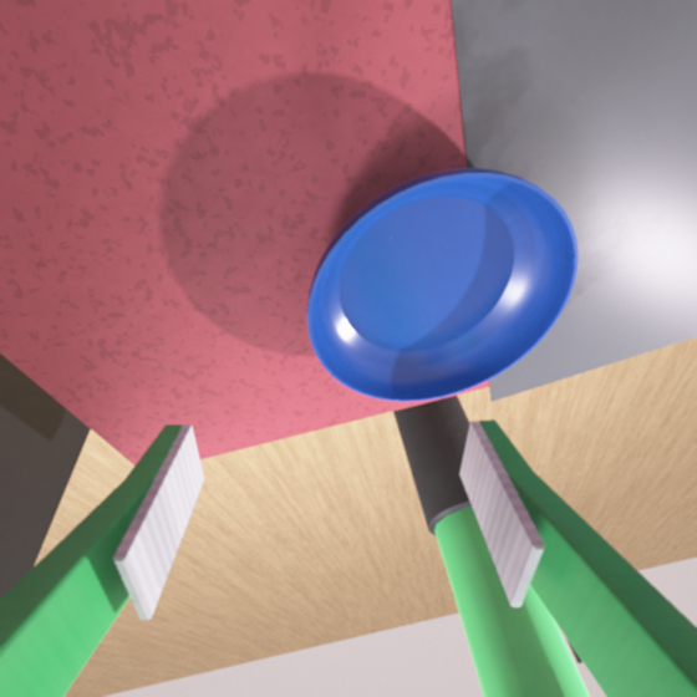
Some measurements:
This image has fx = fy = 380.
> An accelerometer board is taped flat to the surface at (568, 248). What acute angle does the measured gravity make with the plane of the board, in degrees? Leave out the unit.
8
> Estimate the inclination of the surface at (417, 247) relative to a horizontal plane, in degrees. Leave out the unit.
0
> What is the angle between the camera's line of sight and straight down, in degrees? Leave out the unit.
43
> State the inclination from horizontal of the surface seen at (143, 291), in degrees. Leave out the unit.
0
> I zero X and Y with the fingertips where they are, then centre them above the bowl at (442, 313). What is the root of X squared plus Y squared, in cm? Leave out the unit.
6.8
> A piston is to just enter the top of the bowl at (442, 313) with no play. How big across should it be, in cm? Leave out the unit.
13.0
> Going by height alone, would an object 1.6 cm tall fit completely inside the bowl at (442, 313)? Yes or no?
yes
